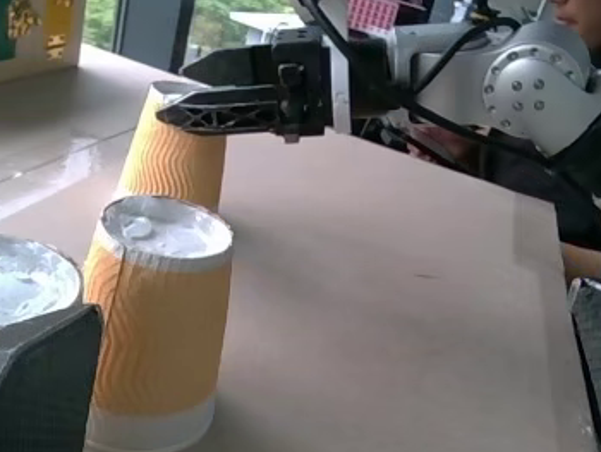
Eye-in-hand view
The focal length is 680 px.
In the actual world, the spot at pixel <404, 95> is how far from the spot at pixel <330, 354>?
(1) 592 mm
(2) 155 mm
(3) 242 mm
(4) 379 mm
2
Am I right that the spot at pixel <390, 354> is closer to the camera than the spot at pixel <316, 226>, or not?
(1) No
(2) Yes
2
If I'm looking through this camera, how far away is the spot at pixel <330, 354>?
(1) 785 mm
(2) 360 mm
(3) 75 mm
(4) 165 mm
2
Determine whether the spot at pixel <200, 267> is located at a distance greater than 140 mm from the camera.
(1) Yes
(2) No
1
Looking at this photo, what's the depth of the spot at pixel <404, 95>?
(1) 236 mm
(2) 399 mm
2
Could you tell me how far apart the spot at pixel <390, 354> and the spot at pixel <316, 226> really are?
(1) 277 mm
(2) 835 mm
(3) 159 mm
(4) 481 mm
3
Please tell me the depth of the spot at pixel <522, 385> as seen from the camera.
(1) 384 mm
(2) 236 mm
1
Estimate the true distance between the spot at pixel <289, 335> and the spot at pixel <522, 385>.
(1) 301 mm
(2) 138 mm
2
